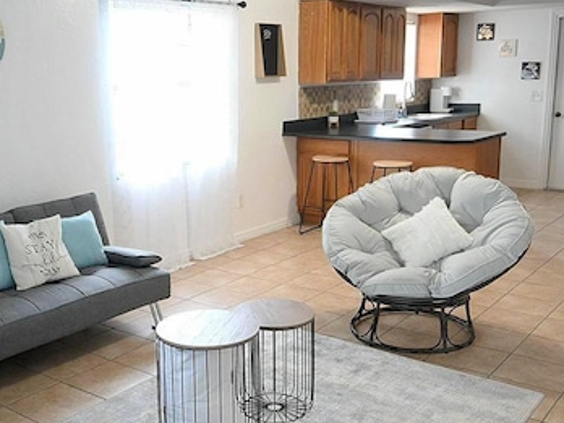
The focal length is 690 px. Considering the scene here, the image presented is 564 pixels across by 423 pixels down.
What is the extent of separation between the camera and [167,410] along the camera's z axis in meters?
2.75

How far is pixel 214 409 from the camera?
274cm

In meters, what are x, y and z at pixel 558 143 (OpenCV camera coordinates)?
(3.29, -0.82, 8.71)

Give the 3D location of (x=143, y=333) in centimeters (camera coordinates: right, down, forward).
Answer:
(-86, 75, 419)

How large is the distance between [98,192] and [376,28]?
3.92 m

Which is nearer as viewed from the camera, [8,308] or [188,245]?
[8,308]

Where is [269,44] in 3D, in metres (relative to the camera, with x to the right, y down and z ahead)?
(-0.12, -1.53, 6.36)

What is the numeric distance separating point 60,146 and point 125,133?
1.73 feet

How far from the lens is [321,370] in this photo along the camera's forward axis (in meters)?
3.69

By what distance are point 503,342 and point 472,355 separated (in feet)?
0.95

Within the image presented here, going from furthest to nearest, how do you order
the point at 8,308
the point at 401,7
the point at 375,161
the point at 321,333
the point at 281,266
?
the point at 401,7 → the point at 375,161 → the point at 281,266 → the point at 321,333 → the point at 8,308

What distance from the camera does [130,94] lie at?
4888 millimetres

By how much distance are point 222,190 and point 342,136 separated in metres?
1.48

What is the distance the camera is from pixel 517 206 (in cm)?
418

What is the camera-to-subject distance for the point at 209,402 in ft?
8.91

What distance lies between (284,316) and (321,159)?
12.0 ft

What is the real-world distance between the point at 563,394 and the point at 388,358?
86 cm

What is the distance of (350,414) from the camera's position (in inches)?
127

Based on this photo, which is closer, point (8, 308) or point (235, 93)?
point (8, 308)

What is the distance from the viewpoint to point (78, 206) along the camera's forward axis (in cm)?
434

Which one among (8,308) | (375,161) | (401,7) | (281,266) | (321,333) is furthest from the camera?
(401,7)

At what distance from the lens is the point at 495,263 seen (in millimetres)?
3797

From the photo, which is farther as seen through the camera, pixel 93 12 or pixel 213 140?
pixel 213 140
